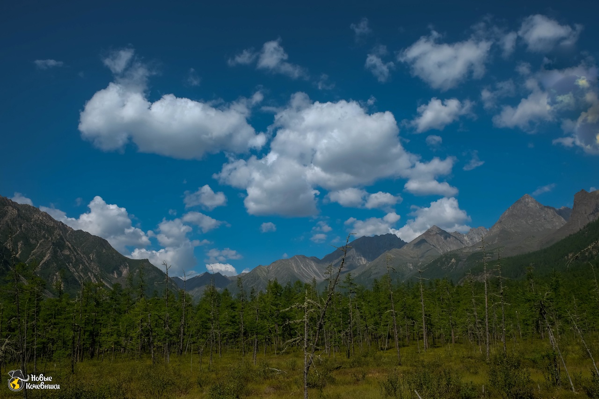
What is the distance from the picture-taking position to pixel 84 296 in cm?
5484

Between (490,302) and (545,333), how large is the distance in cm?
1470

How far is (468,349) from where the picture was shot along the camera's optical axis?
5975cm

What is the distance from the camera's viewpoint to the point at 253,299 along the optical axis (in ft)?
242

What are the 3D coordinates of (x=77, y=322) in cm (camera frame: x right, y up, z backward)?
(-3716, -2052, -5075)

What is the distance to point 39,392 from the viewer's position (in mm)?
22531

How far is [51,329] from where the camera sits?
1873 inches

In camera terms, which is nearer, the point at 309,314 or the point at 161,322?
the point at 309,314

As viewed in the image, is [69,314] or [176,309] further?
[176,309]

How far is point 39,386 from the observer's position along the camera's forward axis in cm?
2558

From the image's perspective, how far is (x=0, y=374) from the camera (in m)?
34.3

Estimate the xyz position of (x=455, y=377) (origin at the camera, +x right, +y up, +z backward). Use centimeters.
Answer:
(1271, -1452, -2477)

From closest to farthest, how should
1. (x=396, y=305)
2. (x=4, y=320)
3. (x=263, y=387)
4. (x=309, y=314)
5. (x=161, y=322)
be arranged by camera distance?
(x=309, y=314)
(x=263, y=387)
(x=4, y=320)
(x=161, y=322)
(x=396, y=305)

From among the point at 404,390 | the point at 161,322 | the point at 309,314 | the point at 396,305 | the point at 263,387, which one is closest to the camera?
the point at 309,314

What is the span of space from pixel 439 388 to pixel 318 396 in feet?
28.1

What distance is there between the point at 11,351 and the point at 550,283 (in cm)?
8865

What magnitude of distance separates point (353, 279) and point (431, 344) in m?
44.3

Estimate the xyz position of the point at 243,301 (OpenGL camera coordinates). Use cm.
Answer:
(-1207, -2191, -6544)

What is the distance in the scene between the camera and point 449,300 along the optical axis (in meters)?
71.1

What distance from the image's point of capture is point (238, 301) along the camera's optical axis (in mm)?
69625

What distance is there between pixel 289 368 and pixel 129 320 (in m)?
31.9

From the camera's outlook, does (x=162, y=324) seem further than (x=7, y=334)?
Yes

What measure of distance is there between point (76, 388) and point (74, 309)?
1442 inches
